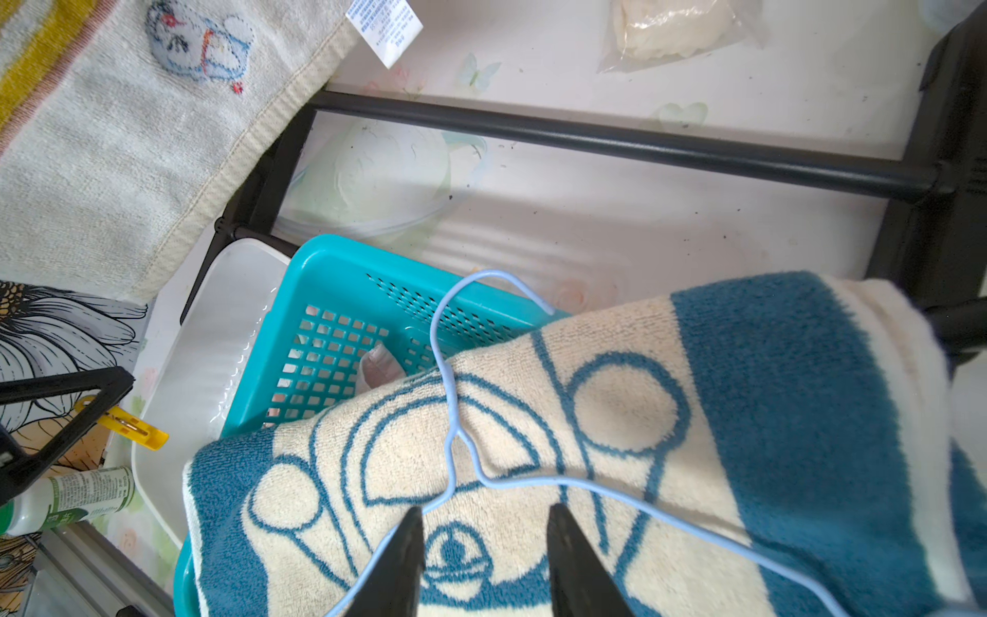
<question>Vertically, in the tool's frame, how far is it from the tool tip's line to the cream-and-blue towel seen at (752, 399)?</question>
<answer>1.4 cm up</answer>
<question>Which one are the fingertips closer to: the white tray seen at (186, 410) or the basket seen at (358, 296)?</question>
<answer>The basket</answer>
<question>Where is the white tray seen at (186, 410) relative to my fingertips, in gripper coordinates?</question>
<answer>31.0 cm left, 14.7 cm down, 21.7 cm forward</answer>
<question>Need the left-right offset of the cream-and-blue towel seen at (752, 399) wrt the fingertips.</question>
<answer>8.9 cm right</answer>
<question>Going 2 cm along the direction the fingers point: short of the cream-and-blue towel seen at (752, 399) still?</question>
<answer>Yes</answer>
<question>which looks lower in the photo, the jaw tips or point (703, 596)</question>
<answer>Point (703, 596)</answer>
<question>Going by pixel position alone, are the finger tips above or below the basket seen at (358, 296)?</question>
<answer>Below</answer>
